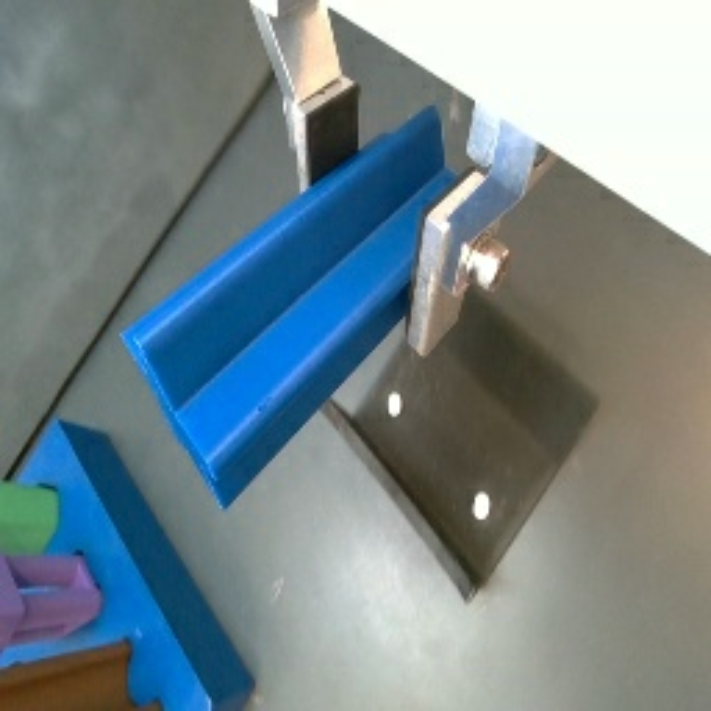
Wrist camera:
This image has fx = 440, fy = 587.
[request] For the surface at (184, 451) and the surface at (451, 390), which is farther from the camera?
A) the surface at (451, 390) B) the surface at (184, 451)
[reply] B
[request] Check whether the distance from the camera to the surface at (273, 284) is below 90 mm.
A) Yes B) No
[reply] B
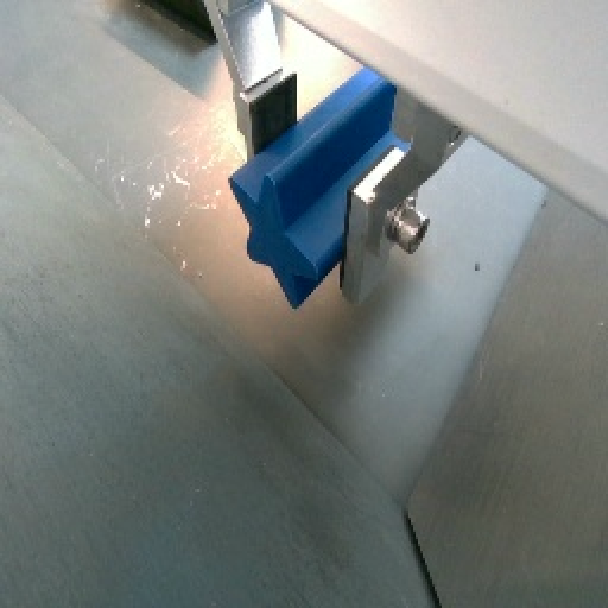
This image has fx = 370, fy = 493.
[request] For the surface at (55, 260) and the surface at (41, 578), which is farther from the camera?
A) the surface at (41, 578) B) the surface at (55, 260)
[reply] B
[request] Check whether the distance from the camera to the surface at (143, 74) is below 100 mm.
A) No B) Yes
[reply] A
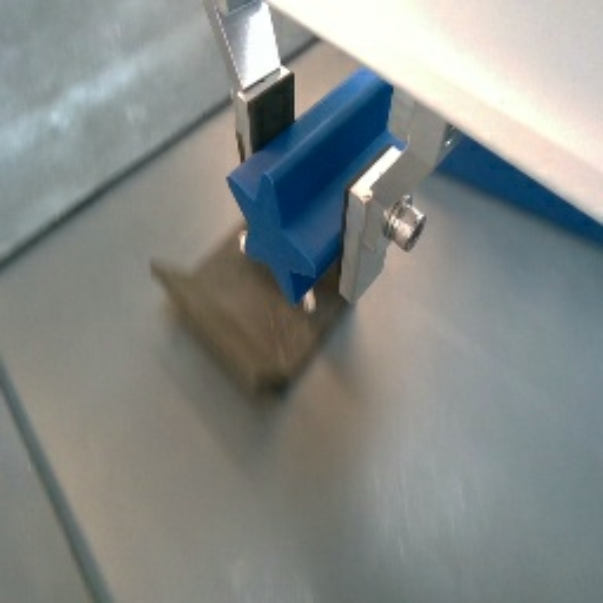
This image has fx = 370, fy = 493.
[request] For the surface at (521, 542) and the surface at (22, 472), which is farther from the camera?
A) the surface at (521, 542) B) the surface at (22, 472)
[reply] B
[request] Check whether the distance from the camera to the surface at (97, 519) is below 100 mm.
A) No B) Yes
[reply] A
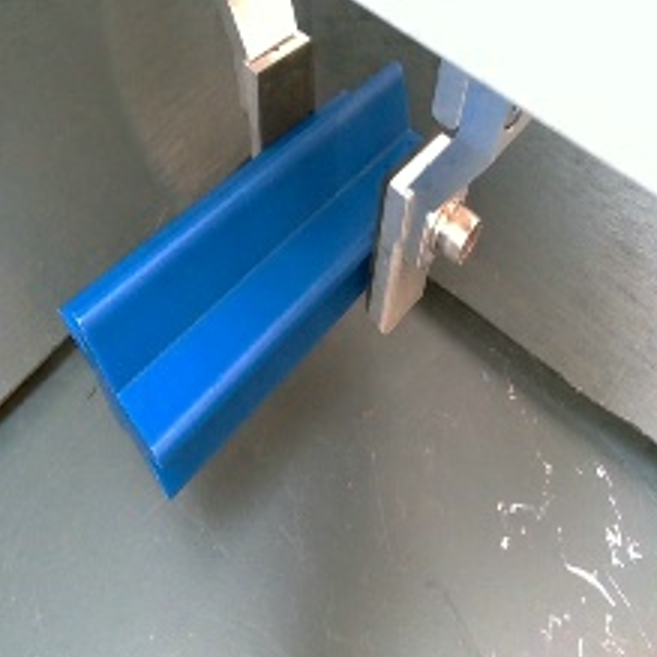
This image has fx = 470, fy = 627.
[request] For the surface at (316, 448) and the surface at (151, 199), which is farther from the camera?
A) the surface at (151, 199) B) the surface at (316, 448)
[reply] A
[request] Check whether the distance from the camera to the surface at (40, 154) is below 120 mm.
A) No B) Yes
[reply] A
